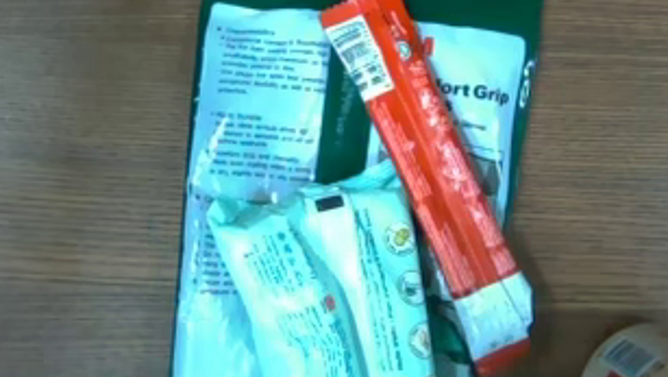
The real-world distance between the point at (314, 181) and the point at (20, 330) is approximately 13 centimetres.
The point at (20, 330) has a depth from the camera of 30 centimetres.
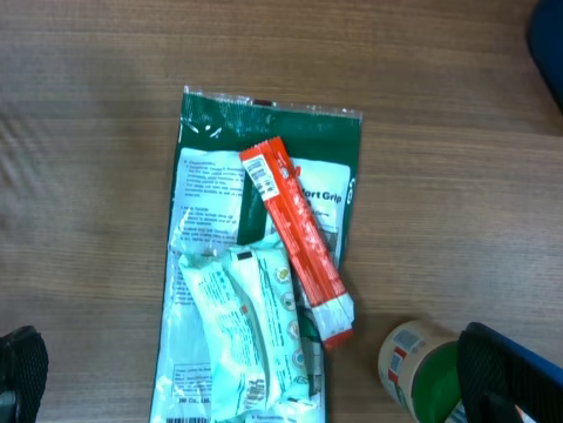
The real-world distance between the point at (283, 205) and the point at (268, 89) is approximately 10 centimetres.
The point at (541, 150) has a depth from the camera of 33 centimetres.
